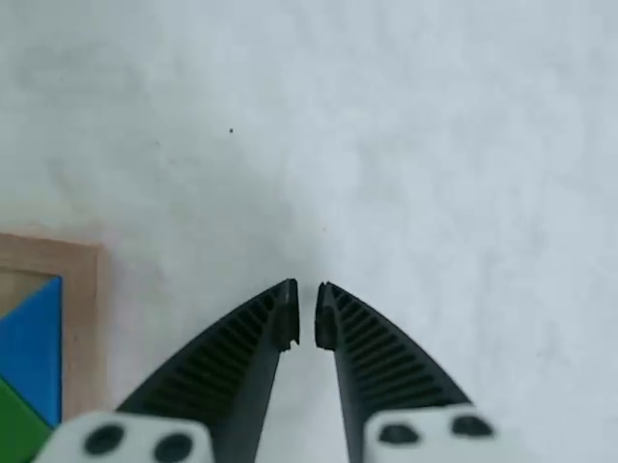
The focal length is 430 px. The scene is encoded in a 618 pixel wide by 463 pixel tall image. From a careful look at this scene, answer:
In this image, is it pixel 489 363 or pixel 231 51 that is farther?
pixel 489 363

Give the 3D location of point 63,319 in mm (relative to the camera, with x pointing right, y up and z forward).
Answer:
(-72, -25, 123)

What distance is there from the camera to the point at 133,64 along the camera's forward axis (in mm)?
114

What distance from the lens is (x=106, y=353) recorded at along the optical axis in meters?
0.134

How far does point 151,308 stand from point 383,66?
95 millimetres

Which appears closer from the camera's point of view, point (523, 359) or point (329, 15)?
point (329, 15)

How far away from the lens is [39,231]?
124 mm

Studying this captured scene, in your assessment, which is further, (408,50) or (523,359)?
(523,359)

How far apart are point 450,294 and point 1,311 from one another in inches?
5.21

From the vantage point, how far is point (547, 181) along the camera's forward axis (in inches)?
4.76

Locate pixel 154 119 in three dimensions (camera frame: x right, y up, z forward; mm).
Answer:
(-44, 30, 117)

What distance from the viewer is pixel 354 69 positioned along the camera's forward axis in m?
0.114

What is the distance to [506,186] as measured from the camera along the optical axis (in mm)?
121

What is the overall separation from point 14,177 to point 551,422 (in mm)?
176

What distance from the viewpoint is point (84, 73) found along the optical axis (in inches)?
4.52

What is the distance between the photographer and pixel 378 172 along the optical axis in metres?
0.120

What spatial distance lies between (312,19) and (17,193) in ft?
0.308

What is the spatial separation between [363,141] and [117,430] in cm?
8.7

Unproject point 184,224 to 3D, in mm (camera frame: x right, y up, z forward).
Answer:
(-38, 2, 124)

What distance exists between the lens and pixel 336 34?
0.112 m

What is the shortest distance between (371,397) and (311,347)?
0.049 metres
